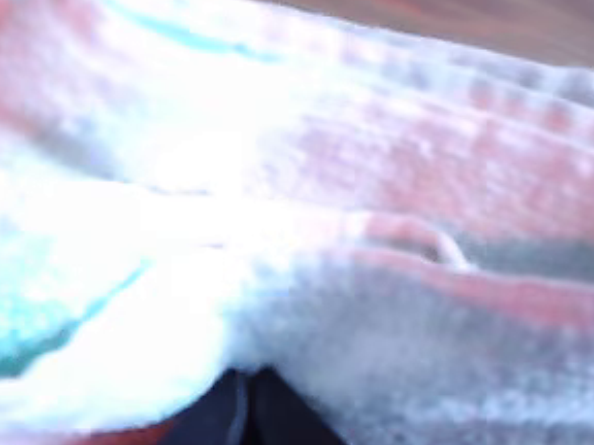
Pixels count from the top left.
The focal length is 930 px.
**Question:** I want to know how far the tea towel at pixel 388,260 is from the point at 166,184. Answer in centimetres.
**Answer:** about 3.0 cm

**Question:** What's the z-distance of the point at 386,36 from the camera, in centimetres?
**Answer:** about 12.1 cm

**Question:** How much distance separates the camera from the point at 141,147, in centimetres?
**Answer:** about 11.8 cm

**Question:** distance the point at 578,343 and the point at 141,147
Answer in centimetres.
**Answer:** about 5.8 cm

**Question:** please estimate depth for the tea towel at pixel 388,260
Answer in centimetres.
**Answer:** about 11.7 cm

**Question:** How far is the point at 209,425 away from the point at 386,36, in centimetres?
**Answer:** about 5.4 cm

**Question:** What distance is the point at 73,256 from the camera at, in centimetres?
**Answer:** about 11.6 cm

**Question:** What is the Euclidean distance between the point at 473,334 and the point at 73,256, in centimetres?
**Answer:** about 5.0 cm

